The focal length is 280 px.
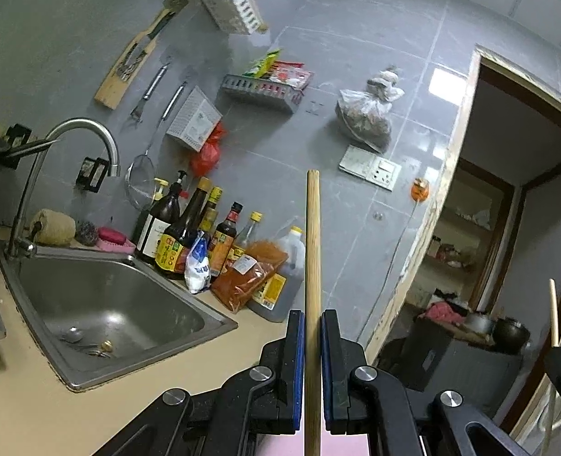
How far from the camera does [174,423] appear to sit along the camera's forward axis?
56mm

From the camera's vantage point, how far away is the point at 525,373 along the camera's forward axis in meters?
0.774

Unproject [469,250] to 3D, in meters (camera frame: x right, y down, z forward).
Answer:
(1.459, 0.156, 1.811)

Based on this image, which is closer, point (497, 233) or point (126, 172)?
point (126, 172)

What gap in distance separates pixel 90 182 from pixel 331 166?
0.655 m

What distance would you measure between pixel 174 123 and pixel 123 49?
28.5 cm

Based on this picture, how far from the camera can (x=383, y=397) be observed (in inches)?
2.44

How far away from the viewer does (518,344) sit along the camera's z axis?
87.6 cm

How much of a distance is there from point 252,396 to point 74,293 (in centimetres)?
60.9

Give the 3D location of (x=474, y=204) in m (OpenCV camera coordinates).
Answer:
(1.532, -0.215, 1.839)

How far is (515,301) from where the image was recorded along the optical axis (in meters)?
1.189

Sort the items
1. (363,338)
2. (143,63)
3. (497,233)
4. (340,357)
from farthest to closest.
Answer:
(497,233), (363,338), (143,63), (340,357)

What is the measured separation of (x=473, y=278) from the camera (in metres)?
1.733

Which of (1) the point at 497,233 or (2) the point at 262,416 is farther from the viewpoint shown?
(1) the point at 497,233

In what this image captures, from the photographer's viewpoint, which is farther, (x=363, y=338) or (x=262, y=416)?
(x=363, y=338)

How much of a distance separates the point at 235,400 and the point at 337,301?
726mm

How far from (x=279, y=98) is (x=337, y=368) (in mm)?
823

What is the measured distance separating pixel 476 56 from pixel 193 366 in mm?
1303

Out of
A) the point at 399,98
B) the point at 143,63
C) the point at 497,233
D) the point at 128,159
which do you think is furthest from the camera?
the point at 497,233

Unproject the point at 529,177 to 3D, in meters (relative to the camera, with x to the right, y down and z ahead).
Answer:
(1.888, -0.441, 1.490)

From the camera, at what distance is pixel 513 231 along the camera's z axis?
1.515 metres

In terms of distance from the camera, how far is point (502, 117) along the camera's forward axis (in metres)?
1.328

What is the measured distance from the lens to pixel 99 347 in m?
0.472
